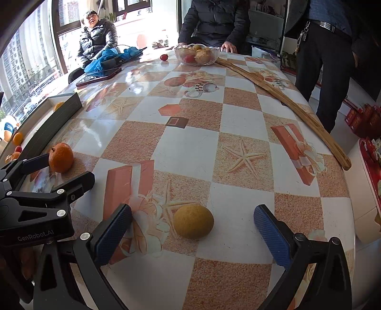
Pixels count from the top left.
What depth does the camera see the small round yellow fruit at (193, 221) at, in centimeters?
8.9 cm.
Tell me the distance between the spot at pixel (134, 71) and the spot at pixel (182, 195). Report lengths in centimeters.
35.9 cm.
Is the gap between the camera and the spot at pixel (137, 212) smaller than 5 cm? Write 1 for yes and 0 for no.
0
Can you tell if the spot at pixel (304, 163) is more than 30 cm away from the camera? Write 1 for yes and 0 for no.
0
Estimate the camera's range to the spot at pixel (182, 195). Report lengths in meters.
0.122 m.
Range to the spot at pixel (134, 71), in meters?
0.311 m.
